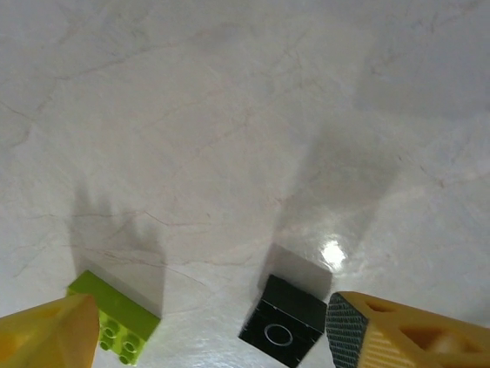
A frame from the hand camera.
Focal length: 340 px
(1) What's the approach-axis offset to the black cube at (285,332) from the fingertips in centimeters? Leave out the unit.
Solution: 4.5
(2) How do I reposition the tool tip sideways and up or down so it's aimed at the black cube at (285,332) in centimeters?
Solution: right by 3.5, down by 6.2
